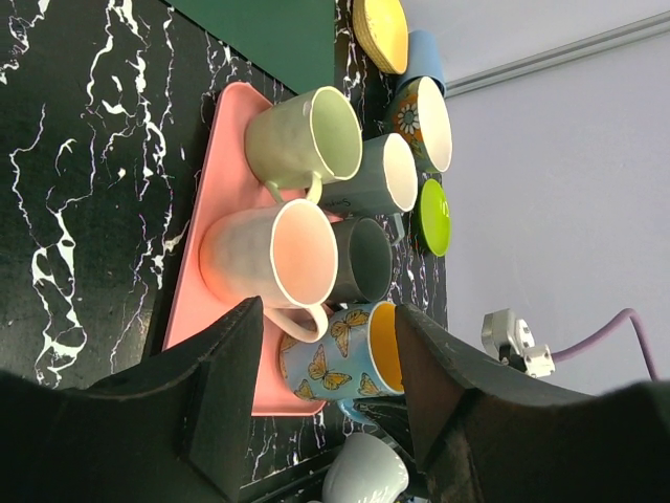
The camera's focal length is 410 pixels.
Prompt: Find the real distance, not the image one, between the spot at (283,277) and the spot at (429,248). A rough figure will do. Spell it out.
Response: Forty-four centimetres.

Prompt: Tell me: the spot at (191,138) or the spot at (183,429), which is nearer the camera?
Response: The spot at (183,429).

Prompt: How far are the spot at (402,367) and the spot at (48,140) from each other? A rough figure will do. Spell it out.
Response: Twenty-seven centimetres.

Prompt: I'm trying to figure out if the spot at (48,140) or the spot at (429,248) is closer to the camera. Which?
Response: The spot at (48,140).

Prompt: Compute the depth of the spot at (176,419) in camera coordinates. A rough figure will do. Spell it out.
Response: Six centimetres.

